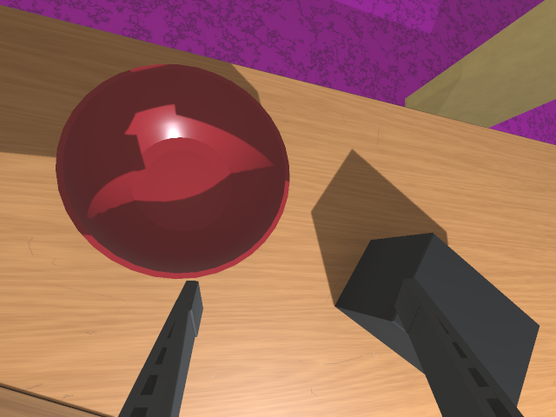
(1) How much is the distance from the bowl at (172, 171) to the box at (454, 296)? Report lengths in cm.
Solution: 20 cm
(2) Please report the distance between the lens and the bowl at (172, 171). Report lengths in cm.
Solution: 21 cm
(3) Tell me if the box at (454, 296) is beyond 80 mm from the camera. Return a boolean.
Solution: true
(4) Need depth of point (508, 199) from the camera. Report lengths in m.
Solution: 0.32 m
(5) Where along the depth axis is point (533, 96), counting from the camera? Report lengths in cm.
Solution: 119 cm
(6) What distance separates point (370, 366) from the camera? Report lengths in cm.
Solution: 24 cm
